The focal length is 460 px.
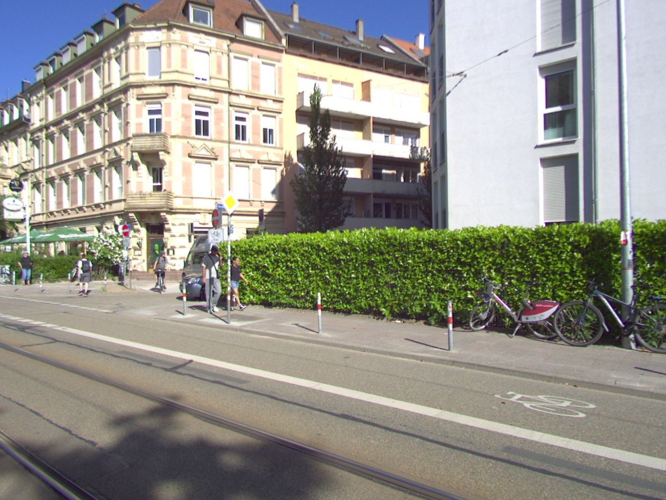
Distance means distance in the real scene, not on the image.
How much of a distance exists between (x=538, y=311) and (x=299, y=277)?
587 cm

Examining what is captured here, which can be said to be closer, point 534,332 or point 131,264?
point 534,332

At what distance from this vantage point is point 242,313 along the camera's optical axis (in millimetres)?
12257

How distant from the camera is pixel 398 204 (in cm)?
3750

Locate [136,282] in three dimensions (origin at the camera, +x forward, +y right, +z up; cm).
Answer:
(2766, -1203, -194)

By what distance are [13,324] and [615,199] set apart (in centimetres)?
1578

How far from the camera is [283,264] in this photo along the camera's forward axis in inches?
492

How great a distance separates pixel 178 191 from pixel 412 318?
2164cm

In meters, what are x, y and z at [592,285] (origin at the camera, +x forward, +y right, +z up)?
(8.03, 4.29, -0.58)

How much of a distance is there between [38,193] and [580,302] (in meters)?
42.0

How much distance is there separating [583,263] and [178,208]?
24265mm

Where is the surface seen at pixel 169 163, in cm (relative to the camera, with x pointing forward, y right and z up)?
(2806, -1013, 518)

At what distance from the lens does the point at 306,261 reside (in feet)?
39.2

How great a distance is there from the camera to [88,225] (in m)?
31.9

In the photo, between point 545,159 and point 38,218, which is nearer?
point 545,159

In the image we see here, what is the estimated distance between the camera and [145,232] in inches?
1118

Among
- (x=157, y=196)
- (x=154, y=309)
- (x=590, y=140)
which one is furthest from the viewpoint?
(x=157, y=196)

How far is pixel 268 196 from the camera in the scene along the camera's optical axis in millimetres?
31706

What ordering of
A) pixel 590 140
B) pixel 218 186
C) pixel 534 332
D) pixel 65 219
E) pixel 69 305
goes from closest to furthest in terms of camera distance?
pixel 534 332 → pixel 590 140 → pixel 69 305 → pixel 218 186 → pixel 65 219

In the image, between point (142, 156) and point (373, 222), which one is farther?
point (373, 222)

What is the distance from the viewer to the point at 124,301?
58.6ft

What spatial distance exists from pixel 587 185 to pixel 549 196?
105 centimetres

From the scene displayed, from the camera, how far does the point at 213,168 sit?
29.4m
